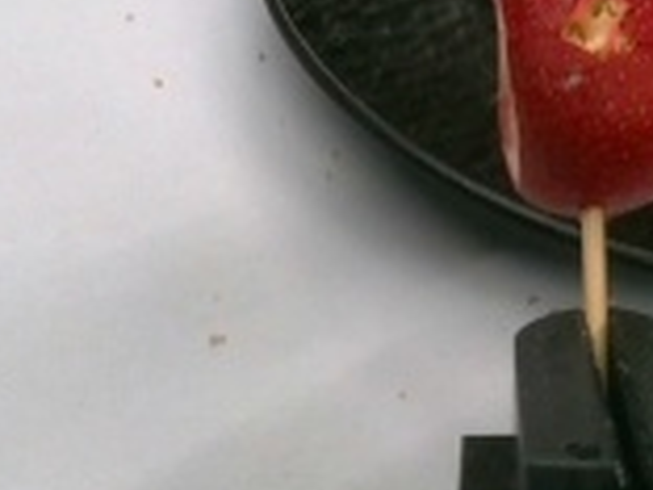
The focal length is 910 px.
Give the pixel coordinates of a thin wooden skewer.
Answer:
(592, 282)

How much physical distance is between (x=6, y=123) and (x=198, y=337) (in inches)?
2.69

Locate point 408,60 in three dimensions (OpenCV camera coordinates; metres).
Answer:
(0.017, -0.037, 0.190)

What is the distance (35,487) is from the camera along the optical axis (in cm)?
14.8

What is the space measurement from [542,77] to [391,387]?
79mm

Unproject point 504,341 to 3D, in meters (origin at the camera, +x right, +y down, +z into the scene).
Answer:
(0.033, 0.017, 0.163)

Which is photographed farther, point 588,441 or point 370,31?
point 370,31

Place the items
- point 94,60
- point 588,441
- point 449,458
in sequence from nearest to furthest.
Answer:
1. point 588,441
2. point 449,458
3. point 94,60

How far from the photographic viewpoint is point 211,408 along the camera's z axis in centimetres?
15.6

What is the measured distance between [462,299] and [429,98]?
0.131ft

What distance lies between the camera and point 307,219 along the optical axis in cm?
18.3

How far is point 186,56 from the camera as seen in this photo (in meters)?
0.215

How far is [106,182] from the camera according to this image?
0.625ft

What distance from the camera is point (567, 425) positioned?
3.14 inches

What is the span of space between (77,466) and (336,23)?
9.8 centimetres

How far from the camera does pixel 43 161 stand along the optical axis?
19.5 centimetres

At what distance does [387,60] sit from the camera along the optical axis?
187 mm

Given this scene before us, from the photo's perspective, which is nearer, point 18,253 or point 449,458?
point 449,458
